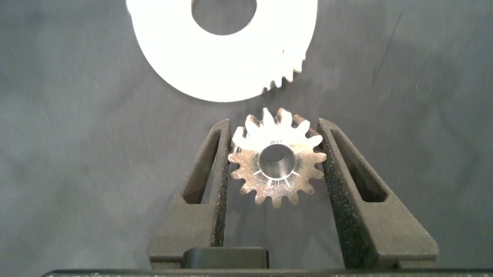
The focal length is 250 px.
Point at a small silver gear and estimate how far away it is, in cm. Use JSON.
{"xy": [281, 165], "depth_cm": 11.0}
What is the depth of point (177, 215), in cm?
7.2
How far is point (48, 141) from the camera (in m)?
0.208
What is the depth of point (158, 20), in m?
0.189
